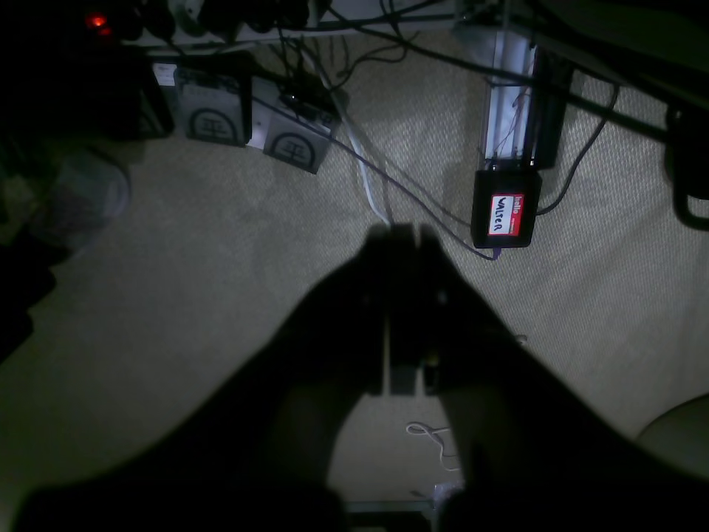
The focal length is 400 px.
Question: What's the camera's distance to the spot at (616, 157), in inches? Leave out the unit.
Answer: 12.9

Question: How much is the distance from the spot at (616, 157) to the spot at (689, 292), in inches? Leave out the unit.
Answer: 7.2

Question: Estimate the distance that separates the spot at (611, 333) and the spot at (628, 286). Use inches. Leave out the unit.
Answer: 2.5

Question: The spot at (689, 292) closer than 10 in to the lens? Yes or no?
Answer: No

